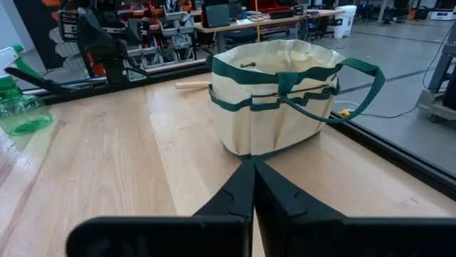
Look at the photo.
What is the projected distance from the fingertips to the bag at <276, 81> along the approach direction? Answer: About 173 mm, forward only.
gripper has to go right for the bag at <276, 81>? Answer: yes
